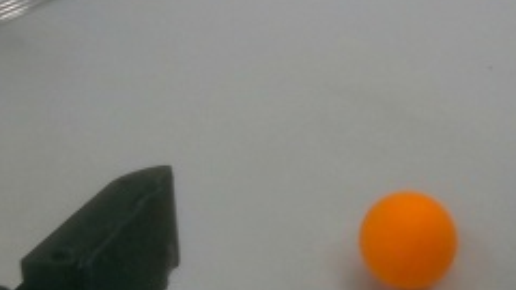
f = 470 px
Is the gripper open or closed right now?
I can't tell for sure, because only one dark finger-like piece is in view.
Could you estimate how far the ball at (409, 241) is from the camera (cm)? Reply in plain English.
The depth of the ball at (409, 241) is 18.5 cm.
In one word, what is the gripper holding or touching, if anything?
Nothing
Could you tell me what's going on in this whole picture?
A bright orange ball sits on a plain, pale grey surface toward the lower right. A dark, wedge-shaped piece that looks like a gripper finger comes in from the lower left. A bit of something shiny and ridged peeks in at the top left corner.
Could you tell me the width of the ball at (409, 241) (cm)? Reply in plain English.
The real-world width of the ball at (409, 241) is close to 3.9 cm.
